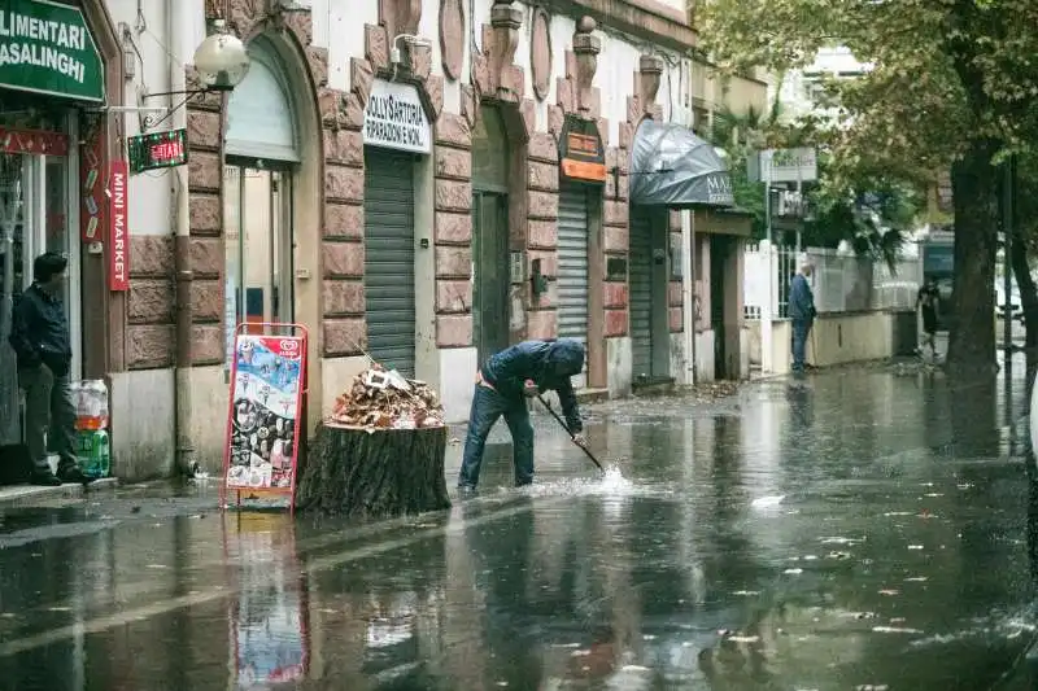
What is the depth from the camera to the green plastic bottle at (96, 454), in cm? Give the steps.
Edges: (94, 430), (94, 478)
Physical size parallel to the image plane ≈ 37.7 cm
Size in the image = 478 − 430 = 48 px
Focal length ≈ 2040 px
Distance = focal length × physical size / size in the image = 2040 × 37.7 / 48 = 1602.2 cm
